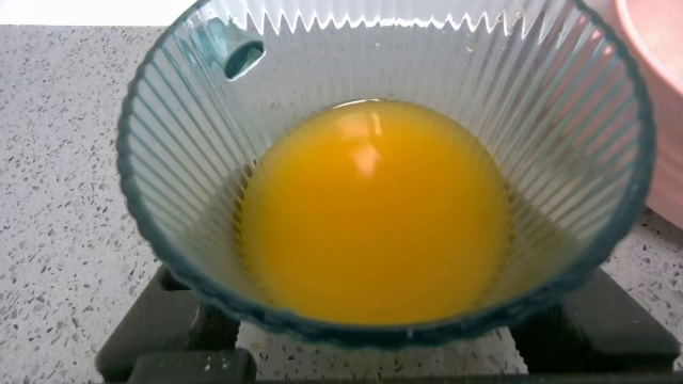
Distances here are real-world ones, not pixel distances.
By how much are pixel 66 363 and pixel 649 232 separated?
0.823 feet

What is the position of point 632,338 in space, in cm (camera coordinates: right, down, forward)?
(5.5, 2.7, 6.3)

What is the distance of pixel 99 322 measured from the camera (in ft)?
0.49

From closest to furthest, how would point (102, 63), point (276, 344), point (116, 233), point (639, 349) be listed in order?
point (639, 349) → point (276, 344) → point (116, 233) → point (102, 63)

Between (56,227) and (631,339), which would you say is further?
(56,227)

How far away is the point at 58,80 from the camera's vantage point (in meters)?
0.25

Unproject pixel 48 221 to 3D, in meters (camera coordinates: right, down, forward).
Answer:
(-0.153, 0.016, 0.182)

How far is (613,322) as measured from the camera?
0.219ft

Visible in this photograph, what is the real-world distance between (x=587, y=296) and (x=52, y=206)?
0.24 m

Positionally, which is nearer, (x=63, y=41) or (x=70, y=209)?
(x=70, y=209)

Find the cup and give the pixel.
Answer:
(213, 127)

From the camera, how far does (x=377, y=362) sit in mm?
131

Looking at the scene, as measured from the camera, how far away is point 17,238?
7.02 inches

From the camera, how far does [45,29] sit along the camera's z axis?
28.8 centimetres

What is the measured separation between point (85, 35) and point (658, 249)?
15.40 inches

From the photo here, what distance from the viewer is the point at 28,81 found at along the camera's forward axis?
251mm

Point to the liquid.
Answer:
(372, 213)

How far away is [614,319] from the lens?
67 mm

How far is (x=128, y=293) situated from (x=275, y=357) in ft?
0.25
